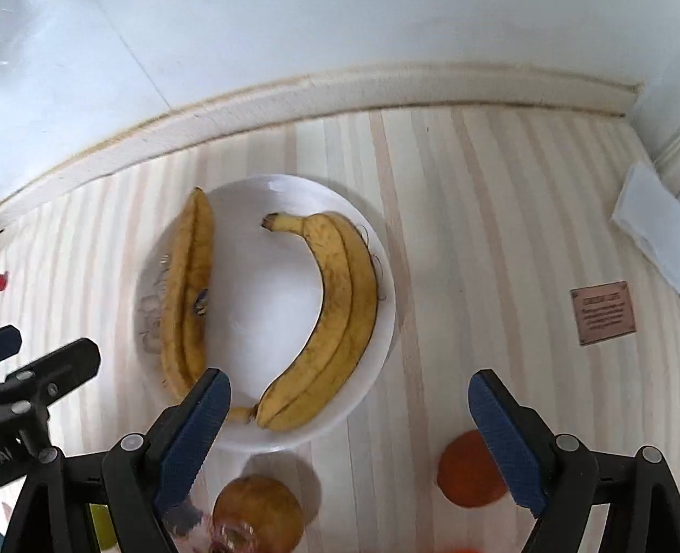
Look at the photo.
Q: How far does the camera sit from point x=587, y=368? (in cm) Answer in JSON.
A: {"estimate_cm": 21.5}
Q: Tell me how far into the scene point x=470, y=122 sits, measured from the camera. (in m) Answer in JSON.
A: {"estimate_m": 0.293}
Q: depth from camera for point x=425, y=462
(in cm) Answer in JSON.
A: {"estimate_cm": 21.4}
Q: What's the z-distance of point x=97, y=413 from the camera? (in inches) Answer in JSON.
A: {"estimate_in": 9.8}
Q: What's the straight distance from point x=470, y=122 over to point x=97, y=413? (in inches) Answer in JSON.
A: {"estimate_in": 18.7}
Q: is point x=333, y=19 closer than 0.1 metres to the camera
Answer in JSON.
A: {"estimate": false}
